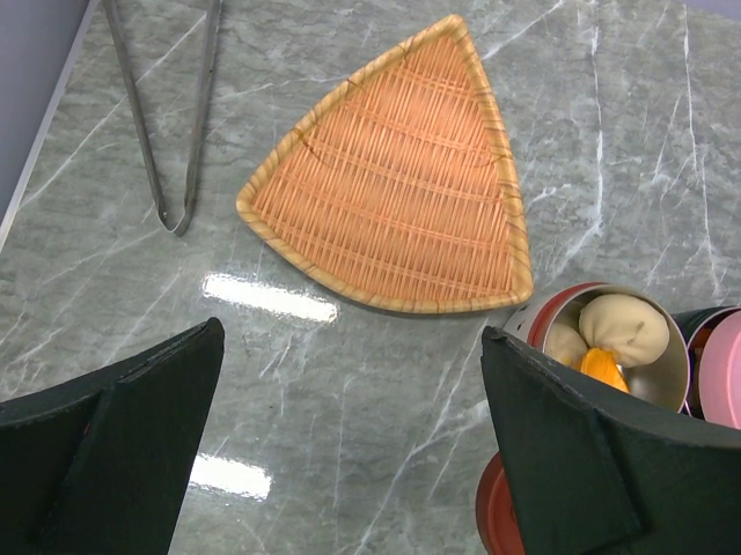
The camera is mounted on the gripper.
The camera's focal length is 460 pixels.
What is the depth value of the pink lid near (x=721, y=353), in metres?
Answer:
Approx. 0.304 m
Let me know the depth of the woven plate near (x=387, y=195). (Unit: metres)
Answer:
Approx. 0.375 m
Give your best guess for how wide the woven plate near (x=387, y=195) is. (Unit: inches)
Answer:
Approx. 8.2 in
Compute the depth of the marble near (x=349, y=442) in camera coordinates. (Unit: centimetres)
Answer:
Approx. 34.9 cm
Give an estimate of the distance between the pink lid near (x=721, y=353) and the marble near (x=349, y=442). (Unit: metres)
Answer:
Approx. 0.270 m
